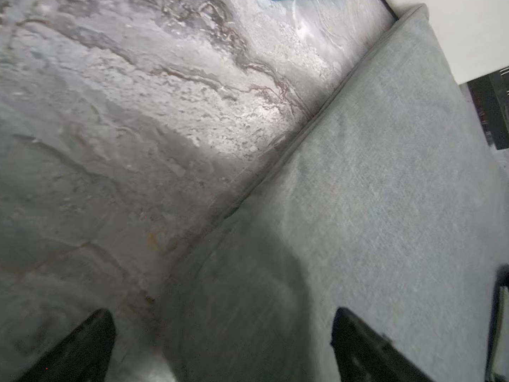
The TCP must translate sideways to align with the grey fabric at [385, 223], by 0.10 metres to the right.
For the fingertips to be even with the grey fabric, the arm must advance 0.06 metres.
